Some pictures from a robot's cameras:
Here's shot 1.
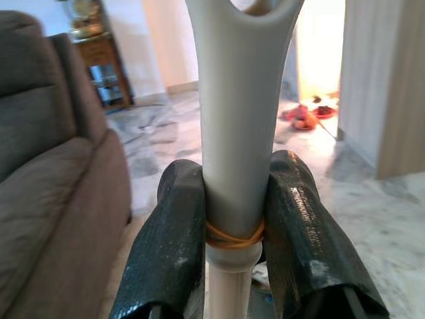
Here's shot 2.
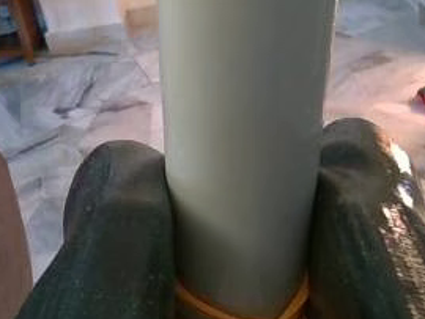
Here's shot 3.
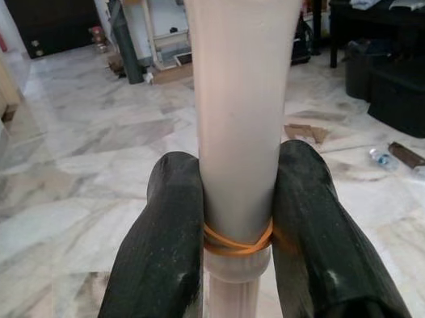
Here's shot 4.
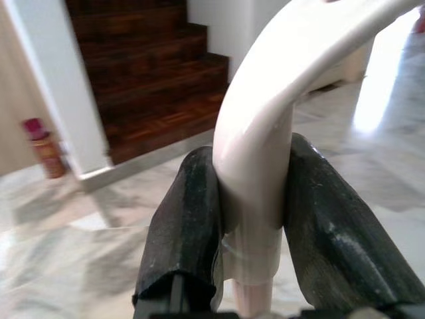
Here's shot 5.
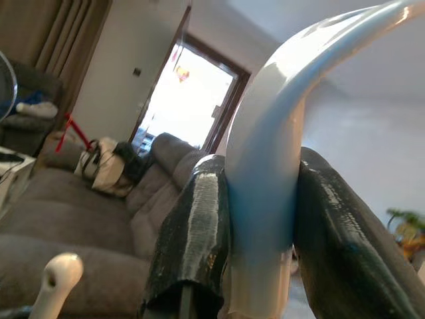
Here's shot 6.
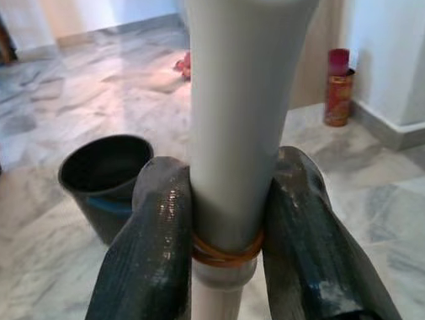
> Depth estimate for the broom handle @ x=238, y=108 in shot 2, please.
approx. 2.9 inches
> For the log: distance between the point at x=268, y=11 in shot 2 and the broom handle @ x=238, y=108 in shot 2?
approx. 0.5 inches
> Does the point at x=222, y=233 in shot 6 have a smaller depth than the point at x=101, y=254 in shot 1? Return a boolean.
true
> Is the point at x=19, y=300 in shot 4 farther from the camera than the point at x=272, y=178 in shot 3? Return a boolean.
true
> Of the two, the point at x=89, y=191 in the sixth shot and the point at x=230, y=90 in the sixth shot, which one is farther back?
the point at x=89, y=191 in the sixth shot
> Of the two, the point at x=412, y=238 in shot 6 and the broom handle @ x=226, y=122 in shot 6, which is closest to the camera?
the broom handle @ x=226, y=122 in shot 6
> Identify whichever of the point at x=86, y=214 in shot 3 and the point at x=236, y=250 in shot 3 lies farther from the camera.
the point at x=86, y=214 in shot 3
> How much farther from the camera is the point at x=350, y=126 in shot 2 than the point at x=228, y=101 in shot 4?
1.7 inches
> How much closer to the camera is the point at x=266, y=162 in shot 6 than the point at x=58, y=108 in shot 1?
32.0 inches
